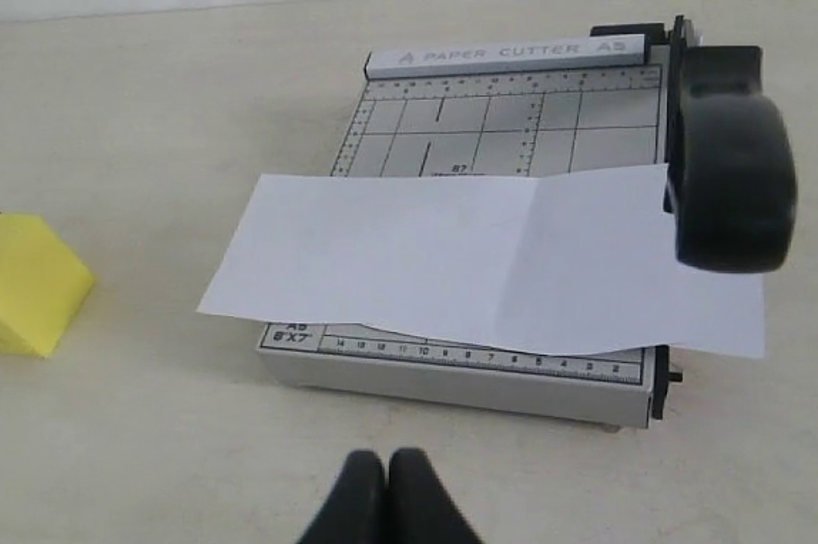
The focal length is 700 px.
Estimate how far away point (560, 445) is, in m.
0.308
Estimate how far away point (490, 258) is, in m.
0.332
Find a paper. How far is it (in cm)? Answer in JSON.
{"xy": [556, 264], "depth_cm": 31.7}
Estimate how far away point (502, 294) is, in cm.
31.7
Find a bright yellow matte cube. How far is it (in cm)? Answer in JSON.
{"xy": [14, 285], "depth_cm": 39.3}
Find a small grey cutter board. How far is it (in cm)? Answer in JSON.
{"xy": [537, 110], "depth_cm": 38.7}
